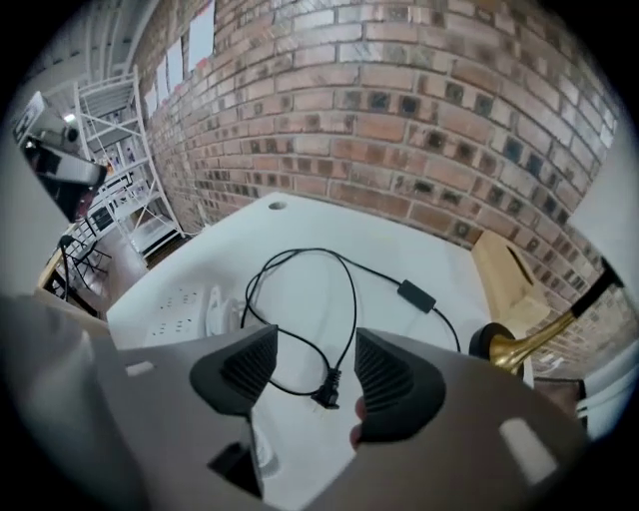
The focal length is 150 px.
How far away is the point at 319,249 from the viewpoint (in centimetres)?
29.8

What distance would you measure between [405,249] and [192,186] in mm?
1248

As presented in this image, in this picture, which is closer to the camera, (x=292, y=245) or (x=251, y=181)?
(x=292, y=245)

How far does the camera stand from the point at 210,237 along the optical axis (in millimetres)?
325

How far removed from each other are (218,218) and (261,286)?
2.912ft

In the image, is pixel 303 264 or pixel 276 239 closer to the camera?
pixel 303 264

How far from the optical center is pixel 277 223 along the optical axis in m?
0.373

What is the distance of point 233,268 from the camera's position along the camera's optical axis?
257mm

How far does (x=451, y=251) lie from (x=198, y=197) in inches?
52.80

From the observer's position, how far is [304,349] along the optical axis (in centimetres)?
16.6

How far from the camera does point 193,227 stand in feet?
4.013

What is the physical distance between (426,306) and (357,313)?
4.26 inches

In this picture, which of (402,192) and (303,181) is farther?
(303,181)

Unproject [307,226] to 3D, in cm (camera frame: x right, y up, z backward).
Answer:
(-2.6, 6.8, -36.5)

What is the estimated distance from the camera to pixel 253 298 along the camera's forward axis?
8.47 inches

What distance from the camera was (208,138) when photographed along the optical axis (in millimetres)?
502

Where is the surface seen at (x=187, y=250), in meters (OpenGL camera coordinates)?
(-0.303, 0.009, -0.287)

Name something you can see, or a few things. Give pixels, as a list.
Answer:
- brass lamp (528,343)
- strip (180,310)
